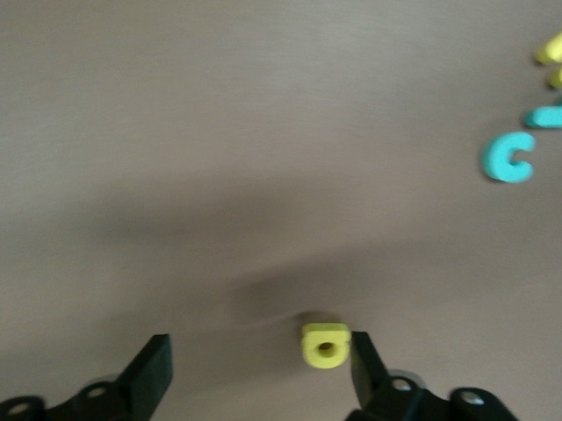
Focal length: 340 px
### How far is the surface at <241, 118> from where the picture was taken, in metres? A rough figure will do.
0.16 metres

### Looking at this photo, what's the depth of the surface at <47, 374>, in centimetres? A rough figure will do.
19 centimetres

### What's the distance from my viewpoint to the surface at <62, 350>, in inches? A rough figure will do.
7 inches

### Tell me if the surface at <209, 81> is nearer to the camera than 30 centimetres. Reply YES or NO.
YES

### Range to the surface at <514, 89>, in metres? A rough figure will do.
0.17 metres

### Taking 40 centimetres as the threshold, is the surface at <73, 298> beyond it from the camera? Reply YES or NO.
NO

